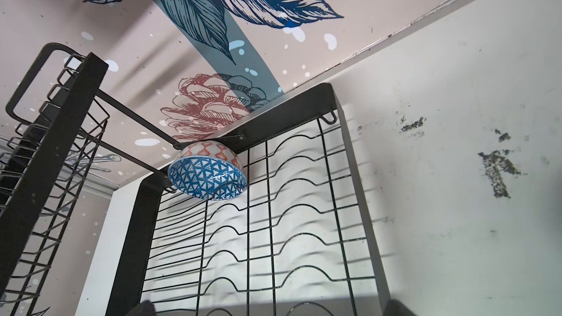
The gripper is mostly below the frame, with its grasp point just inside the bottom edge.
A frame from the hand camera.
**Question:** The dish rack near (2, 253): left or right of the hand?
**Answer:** left

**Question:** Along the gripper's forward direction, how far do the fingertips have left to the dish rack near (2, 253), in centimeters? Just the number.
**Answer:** 5.1

